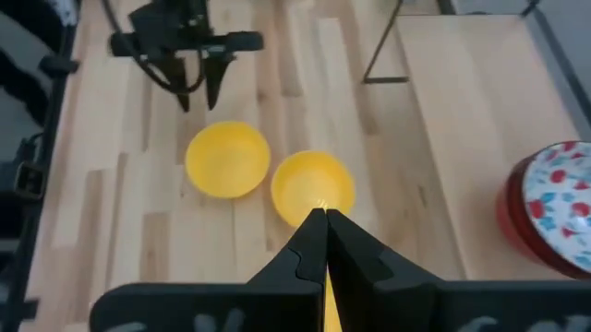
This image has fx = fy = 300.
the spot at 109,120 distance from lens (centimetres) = 48.9
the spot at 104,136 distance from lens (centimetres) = 47.9
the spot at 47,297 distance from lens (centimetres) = 39.2
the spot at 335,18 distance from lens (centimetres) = 60.7
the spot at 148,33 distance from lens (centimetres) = 31.1
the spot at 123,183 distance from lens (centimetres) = 45.4
